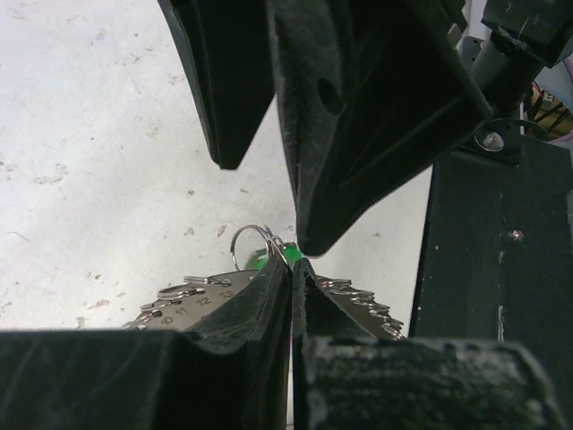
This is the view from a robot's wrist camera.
**Question:** distance from the point at (119, 30) to the silvery numbered plate at (195, 300)? A rough figure will do.
**Answer:** 15 in

**Question:** the depth at the point at (260, 387)? A rough figure will do.
**Answer:** 3 in

**Question:** ok so the silvery numbered plate at (195, 300) and the point at (43, 305), which one is further away from the camera in this shot
**Answer:** The point at (43, 305)

**Question:** the point at (164, 181) further from lens than the point at (265, 383)
Reply YES or NO.
**Answer:** YES

**Question:** How far would I have to move to get from the point at (265, 383) to the point at (43, 305) in a straight line? A rough figure will do.
**Answer:** 10 in

**Question:** Distance from camera: which is greater, the point at (422, 321) or the point at (119, 30)?
**Answer:** The point at (119, 30)

**Question:** 5 in — is the point at (29, 221) closer than that to the camera? Reply YES or NO.
**Answer:** NO

